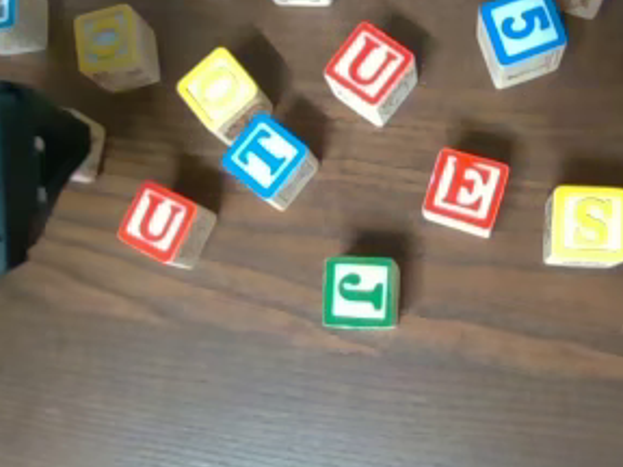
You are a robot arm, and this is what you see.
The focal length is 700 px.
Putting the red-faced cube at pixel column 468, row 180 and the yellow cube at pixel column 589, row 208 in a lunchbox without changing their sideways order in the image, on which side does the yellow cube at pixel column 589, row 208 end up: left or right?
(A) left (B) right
B
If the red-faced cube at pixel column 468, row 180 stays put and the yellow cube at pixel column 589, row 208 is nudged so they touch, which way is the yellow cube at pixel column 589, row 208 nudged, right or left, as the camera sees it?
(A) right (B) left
B
